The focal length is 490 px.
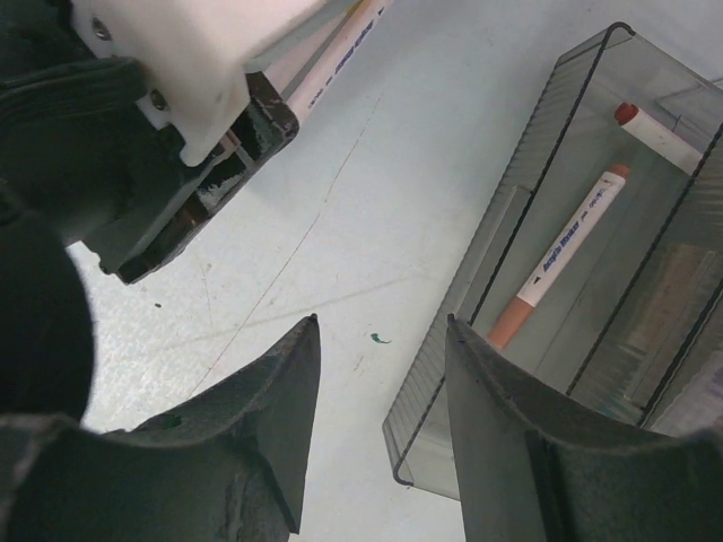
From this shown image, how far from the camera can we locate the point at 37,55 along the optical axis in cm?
12.5

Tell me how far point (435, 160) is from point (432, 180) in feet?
0.04

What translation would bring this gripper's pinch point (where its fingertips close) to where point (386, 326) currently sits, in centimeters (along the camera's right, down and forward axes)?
(0.9, 1.6, 13.4)

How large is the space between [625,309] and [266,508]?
207 millimetres

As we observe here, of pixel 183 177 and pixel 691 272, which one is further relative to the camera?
pixel 691 272

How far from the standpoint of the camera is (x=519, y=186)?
22.3cm

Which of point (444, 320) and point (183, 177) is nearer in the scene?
point (183, 177)

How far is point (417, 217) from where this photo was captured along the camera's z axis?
0.904 feet

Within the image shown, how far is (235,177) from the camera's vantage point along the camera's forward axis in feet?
0.51

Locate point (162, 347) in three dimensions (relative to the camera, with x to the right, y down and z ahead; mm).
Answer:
(-110, 42, 275)

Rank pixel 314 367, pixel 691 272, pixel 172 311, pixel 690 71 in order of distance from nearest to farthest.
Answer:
pixel 314 367 < pixel 691 272 < pixel 690 71 < pixel 172 311

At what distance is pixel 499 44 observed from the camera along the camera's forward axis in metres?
0.26

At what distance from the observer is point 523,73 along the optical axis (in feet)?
0.88

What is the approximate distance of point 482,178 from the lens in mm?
275

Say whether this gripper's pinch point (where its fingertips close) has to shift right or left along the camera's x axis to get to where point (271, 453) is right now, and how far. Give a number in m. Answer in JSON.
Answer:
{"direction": "left", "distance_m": 0.021}

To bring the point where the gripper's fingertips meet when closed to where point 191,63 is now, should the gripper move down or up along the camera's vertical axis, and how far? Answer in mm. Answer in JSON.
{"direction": "up", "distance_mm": 65}

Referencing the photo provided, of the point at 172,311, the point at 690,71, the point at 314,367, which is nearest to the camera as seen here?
the point at 314,367

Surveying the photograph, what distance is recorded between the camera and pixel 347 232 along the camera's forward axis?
27.4 centimetres

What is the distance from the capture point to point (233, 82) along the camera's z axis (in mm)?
117

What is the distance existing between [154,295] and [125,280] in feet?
0.31

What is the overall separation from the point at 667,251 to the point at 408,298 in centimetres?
13.4

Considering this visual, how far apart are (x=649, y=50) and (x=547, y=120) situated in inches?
2.15

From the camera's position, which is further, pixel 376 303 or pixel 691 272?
pixel 376 303

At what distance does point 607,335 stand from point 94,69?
0.23 metres

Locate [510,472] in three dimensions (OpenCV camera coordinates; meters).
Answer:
(0.022, 0.030, 0.072)

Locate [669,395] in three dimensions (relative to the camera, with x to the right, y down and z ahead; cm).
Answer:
(12.1, 4.9, 18.4)

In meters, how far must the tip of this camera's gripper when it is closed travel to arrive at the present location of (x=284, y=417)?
0.06
